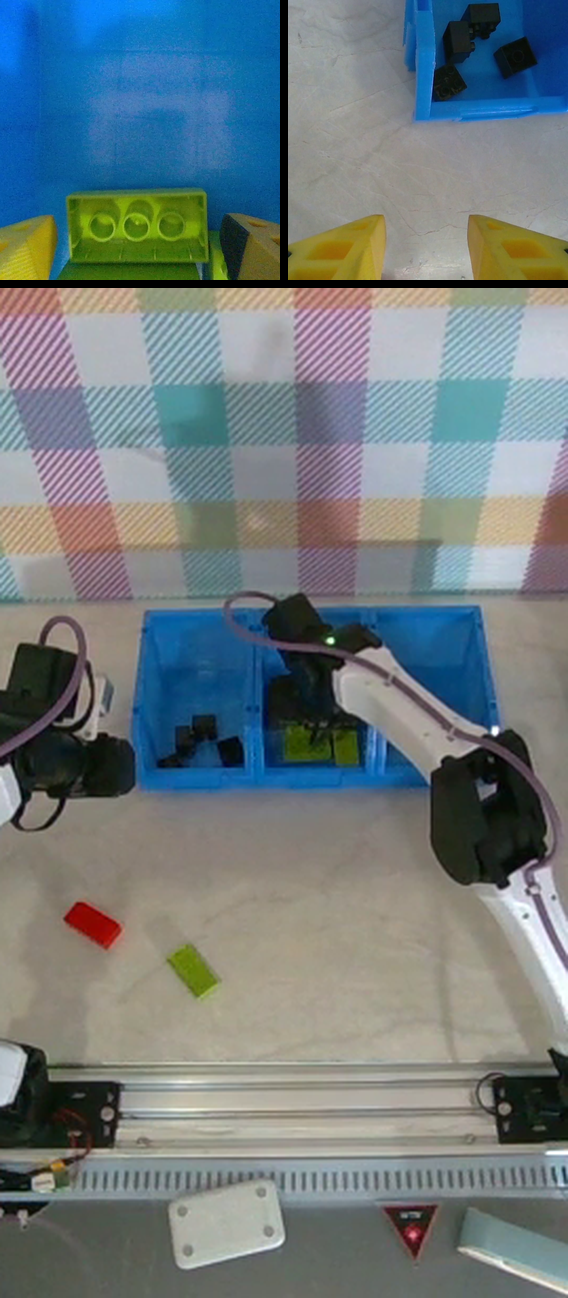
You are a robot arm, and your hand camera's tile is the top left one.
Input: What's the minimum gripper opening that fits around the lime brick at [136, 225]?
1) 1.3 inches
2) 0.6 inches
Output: 1
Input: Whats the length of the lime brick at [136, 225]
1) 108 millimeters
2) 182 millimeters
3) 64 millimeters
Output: 3
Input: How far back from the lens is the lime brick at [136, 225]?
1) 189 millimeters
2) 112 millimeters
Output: 2
